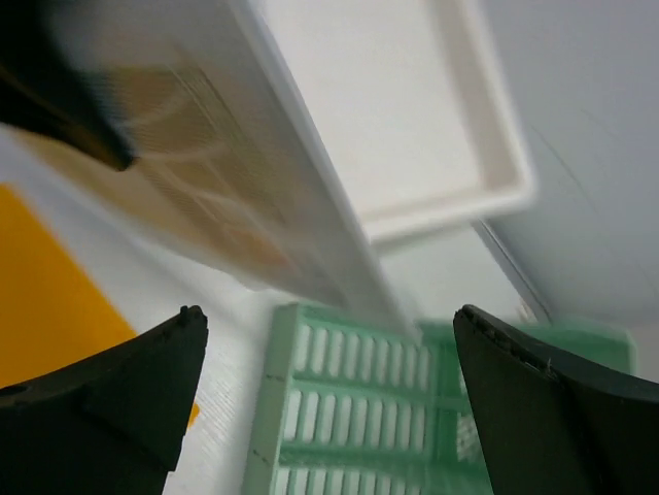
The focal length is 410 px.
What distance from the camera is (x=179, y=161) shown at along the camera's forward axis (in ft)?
0.578

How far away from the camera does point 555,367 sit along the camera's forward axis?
8.6 centimetres

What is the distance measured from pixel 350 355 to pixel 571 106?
443mm

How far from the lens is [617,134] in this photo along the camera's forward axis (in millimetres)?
523

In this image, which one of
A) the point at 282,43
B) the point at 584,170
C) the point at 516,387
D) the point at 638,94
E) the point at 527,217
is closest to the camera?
the point at 516,387

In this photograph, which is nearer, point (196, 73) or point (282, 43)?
point (196, 73)

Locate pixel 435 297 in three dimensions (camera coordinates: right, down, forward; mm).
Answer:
(152, 71, 613)

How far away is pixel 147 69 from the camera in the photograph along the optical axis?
13.2 centimetres

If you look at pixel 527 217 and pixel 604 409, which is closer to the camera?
pixel 604 409

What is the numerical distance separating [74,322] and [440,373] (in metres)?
0.459

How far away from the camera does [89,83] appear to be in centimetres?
14.7

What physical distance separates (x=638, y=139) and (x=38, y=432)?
647mm

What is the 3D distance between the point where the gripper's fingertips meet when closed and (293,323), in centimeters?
29.5

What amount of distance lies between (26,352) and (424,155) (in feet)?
1.335

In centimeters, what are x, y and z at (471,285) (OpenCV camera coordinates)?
(22.0, 5.6, 65.1)

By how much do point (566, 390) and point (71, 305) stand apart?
0.449 m

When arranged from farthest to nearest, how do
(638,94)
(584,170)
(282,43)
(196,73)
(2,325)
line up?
1. (584,170)
2. (638,94)
3. (2,325)
4. (282,43)
5. (196,73)

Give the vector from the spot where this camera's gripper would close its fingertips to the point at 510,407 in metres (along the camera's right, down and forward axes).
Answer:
(0.046, 0.017, -0.047)

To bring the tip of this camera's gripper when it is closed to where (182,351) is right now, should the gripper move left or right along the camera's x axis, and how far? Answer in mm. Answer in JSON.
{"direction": "left", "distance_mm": 44}

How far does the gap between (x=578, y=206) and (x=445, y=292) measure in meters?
0.241

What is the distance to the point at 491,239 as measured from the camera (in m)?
0.711

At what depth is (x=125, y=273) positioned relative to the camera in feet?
1.423

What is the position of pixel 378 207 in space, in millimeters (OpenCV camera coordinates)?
(33, -32, 304)

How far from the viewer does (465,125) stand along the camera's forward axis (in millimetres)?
365

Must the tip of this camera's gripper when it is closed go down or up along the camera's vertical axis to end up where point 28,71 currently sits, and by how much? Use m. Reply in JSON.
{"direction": "up", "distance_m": 0.078}

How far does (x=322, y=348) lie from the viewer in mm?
514

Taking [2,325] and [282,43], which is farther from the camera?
[2,325]
